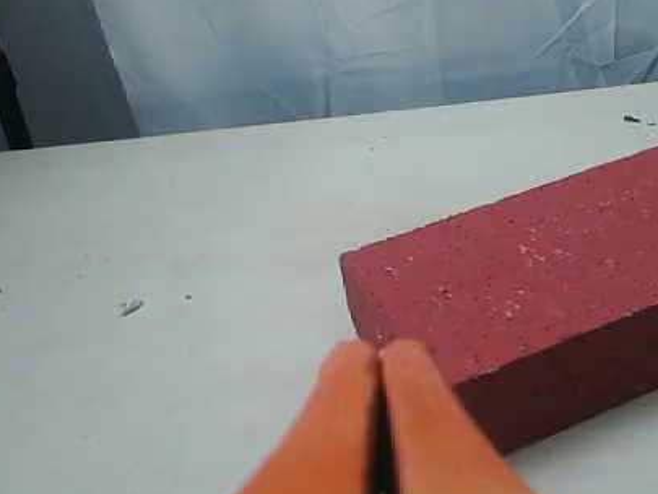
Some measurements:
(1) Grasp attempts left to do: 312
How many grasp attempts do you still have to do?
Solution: I have 312 grasp attempts left to do.
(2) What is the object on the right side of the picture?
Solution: It is a red brick-like block lying on the table.
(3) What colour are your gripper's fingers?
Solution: Bright orange.
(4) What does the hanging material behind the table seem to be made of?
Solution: It looks like thin plastic sheeting or fabric.
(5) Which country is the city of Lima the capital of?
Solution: Lima is the capital of Peru.
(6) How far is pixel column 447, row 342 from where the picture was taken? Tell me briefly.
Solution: Its depth is about 34 cm.
